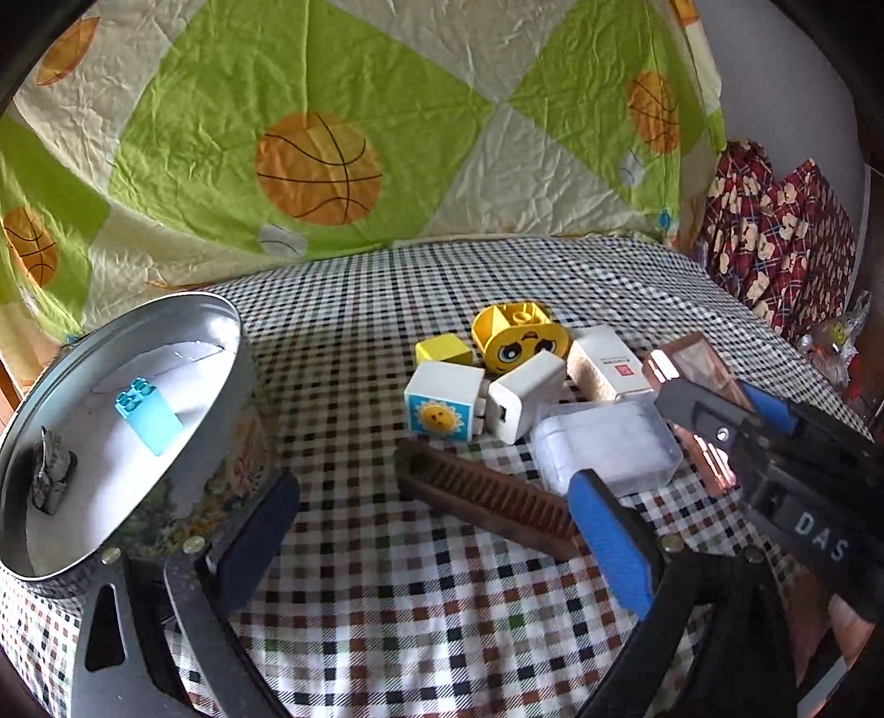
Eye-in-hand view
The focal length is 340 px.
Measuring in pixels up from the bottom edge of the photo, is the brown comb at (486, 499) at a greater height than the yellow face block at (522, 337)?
no

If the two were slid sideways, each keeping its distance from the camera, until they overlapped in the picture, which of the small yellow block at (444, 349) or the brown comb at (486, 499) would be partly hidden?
the small yellow block

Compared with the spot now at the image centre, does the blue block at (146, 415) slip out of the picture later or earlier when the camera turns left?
later

